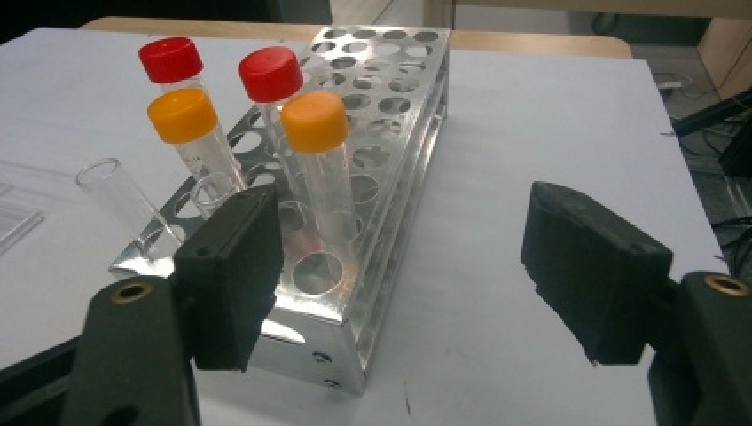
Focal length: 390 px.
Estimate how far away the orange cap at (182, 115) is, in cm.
12.8
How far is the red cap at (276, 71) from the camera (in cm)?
13.7
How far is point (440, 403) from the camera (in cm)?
17.9
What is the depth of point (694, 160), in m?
1.189
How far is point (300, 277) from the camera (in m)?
0.145
